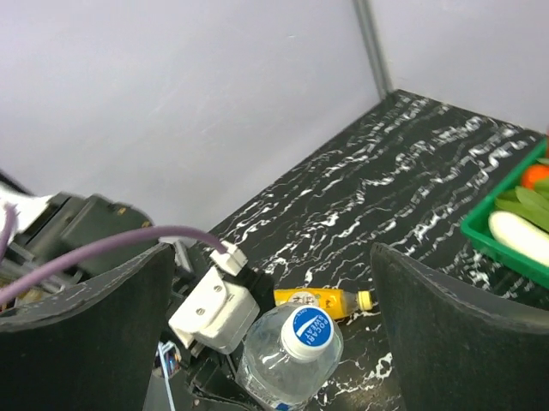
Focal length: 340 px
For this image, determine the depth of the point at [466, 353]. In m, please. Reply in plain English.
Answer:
The point at [466, 353] appears at a camera distance of 0.074 m.
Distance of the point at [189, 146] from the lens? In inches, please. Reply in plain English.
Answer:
The distance between the lens and the point at [189, 146] is 32.0 in.
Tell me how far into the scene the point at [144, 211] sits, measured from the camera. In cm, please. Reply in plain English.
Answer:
The camera is separated from the point at [144, 211] by 84.7 cm.
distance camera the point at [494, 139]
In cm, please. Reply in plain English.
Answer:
The range from the camera to the point at [494, 139] is 68.3 cm.
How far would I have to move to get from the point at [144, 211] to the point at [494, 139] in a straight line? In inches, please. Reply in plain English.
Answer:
Taking depth into account, the point at [144, 211] and the point at [494, 139] are 32.0 in apart.
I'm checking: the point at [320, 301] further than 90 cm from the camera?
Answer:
no
